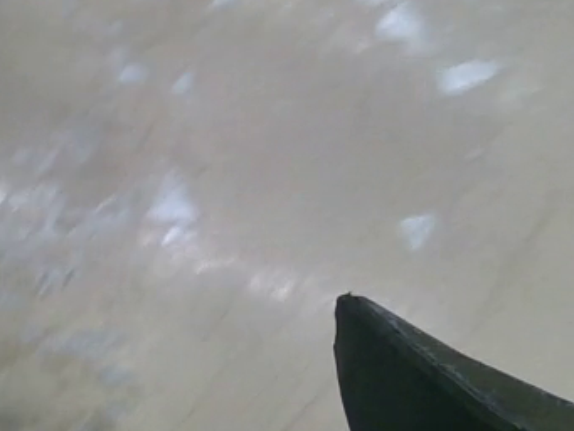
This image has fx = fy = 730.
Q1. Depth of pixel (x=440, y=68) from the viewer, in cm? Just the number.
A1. 31

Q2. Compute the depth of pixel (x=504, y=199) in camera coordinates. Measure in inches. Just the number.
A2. 13

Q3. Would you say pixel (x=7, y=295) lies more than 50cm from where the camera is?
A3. No.

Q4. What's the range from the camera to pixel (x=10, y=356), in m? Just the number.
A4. 0.32

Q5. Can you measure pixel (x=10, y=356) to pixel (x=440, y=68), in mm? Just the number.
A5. 228

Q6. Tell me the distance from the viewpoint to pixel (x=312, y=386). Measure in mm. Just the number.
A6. 357

